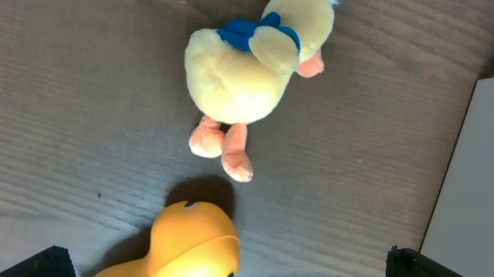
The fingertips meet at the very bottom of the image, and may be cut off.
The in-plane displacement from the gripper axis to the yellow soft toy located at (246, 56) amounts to 1.2 cm to the right and 3.1 cm up.
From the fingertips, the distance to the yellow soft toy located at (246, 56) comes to 14.3 cm.
